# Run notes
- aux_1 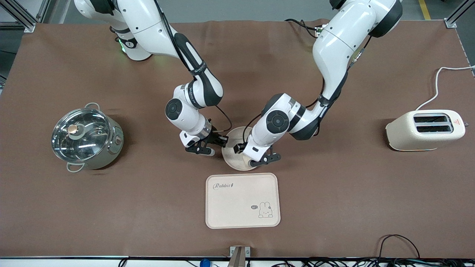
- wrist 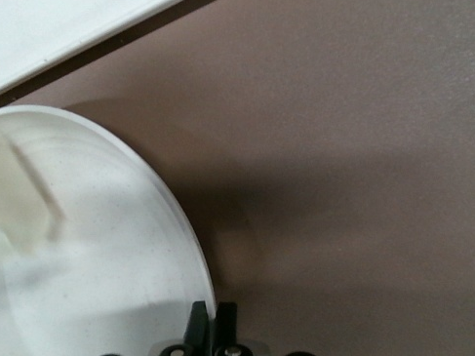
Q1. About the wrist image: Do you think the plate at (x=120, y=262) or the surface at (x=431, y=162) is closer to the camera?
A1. the surface at (x=431, y=162)

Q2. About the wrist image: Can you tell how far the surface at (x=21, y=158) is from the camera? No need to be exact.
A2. 0.18 meters

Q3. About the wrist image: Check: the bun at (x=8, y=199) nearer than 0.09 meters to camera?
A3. nope

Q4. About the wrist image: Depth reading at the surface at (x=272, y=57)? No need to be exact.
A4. 0.14 meters

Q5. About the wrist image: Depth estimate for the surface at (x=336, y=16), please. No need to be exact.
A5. 0.13 meters

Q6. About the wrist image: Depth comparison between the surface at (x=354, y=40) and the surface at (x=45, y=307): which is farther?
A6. the surface at (x=45, y=307)

